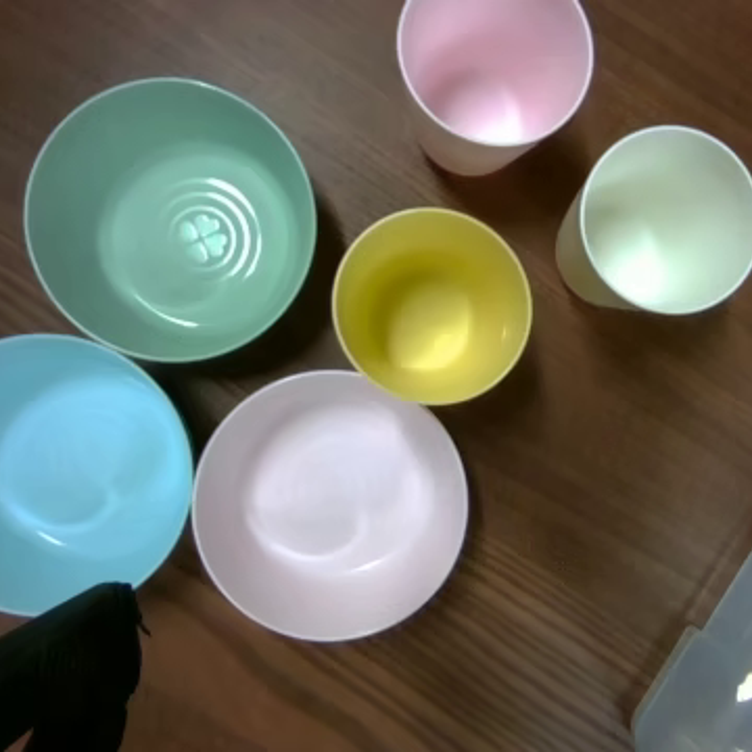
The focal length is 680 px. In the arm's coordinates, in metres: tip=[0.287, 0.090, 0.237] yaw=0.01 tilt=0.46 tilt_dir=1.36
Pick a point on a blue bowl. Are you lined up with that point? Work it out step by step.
Blue bowl: pixel (42, 462)
Going straight down, the gripper lands at: (412, 444)
Offset right in the image ≈ -0.178 m
Offset up in the image ≈ -0.010 m
Image right, in the arm's axes = (cos(yaw), sin(yaw)) = (cos(0.01), sin(0.01)) = (1.000, 0.010)
Image up, in the arm's axes = (-sin(yaw), cos(yaw)) = (-0.010, 1.000)
Move = offset right · image right + offset up · image up = -0.178 · (1.000, 0.010) + (-0.010) · (-0.010, 1.000) = (-0.178, -0.012) m
Goal = tip + move = (0.287, 0.090) + (-0.178, -0.012) = (0.109, 0.078) m
Length of the move = √((-0.178)² + (-0.012)²) = 0.178 m
Lined up (within 0.02 m)? 0.178 ≥ 0.02, so no
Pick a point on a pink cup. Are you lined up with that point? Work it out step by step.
Pink cup: pixel (494, 53)
Going straight down, the gripper lands at: (412, 444)
Offset right in the image ≈ 0.037 m
Offset up in the image ≈ 0.190 m
Image right, in the arm's axes = (cos(yaw), sin(yaw)) = (cos(0.01), sin(0.01)) = (1.000, 0.010)
Image up, in the arm's axes = (-sin(yaw), cos(yaw)) = (-0.010, 1.000)
Move = offset right · image right + offset up · image up = 0.037 · (1.000, 0.010) + 0.190 · (-0.010, 1.000) = (0.035, 0.190) m
Goal = tip + move = (0.287, 0.090) + (0.035, 0.190) = (0.322, 0.280) m
Length of the move = √(0.035² + 0.190²) = 0.193 m
Lined up (within 0.02 m)? 0.193 ≥ 0.02, so no
